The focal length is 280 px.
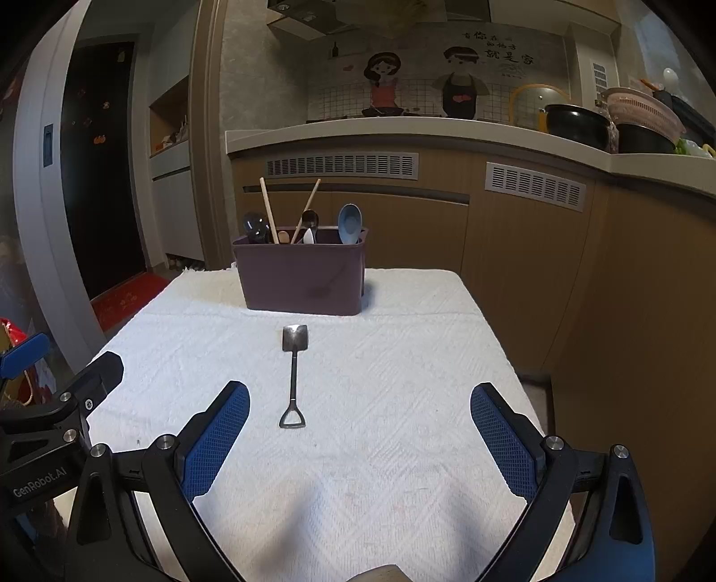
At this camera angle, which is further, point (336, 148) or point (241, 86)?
point (241, 86)

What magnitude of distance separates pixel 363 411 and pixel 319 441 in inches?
2.02

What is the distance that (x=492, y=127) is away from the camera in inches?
21.06

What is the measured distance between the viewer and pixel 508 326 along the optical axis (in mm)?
799

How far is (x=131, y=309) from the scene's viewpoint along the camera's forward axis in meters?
1.369

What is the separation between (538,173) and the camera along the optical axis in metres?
0.556

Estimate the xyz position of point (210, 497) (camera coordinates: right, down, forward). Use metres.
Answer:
(-0.118, 0.154, 0.156)

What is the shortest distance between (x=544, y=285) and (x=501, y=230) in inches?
8.37

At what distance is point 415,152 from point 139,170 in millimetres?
2153

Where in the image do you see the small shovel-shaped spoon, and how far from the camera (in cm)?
[293,371], 29.1 cm

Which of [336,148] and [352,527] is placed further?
[336,148]

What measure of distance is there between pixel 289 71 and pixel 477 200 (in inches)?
48.60

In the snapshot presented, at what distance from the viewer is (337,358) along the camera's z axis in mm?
311

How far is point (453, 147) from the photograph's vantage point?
0.633 metres

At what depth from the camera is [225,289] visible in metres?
0.458

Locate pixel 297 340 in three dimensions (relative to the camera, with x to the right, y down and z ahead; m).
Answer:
(-0.076, 0.045, 0.333)

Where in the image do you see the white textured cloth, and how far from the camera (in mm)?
(403,358), 309 mm

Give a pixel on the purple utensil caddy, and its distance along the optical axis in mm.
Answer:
[300,277], 364 mm

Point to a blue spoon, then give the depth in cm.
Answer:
(349,222), 38.8 cm

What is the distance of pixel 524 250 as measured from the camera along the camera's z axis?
0.673 meters
